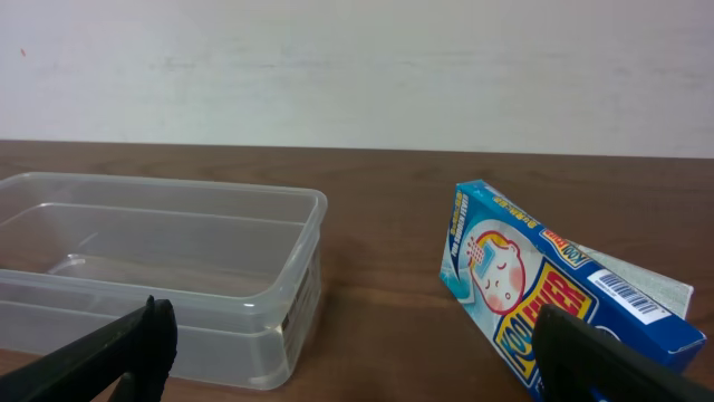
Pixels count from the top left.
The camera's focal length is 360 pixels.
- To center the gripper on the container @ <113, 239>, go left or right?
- Easy: left.
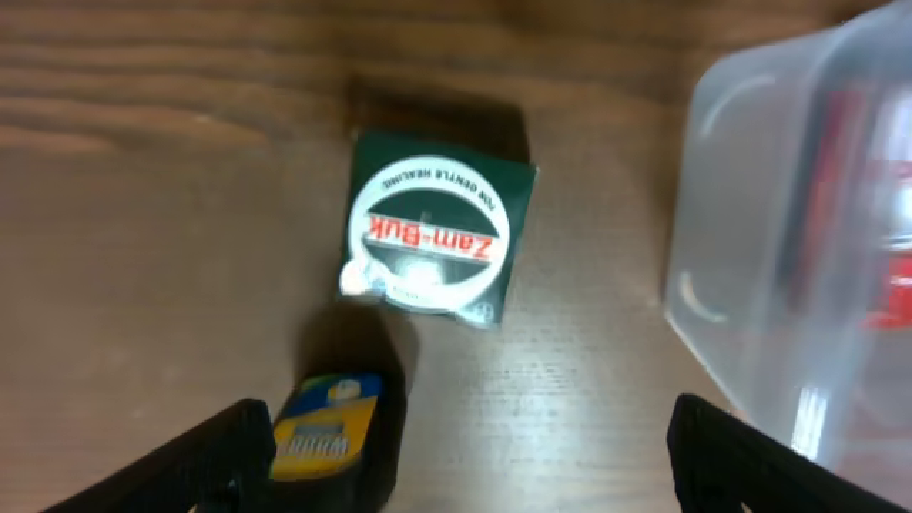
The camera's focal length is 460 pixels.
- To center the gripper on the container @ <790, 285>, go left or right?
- Easy: right.
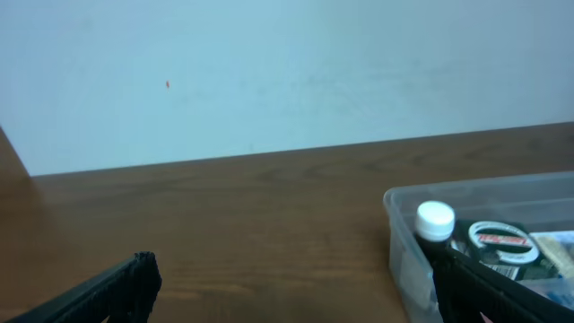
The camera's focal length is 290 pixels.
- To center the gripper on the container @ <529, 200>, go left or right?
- Easy: right.
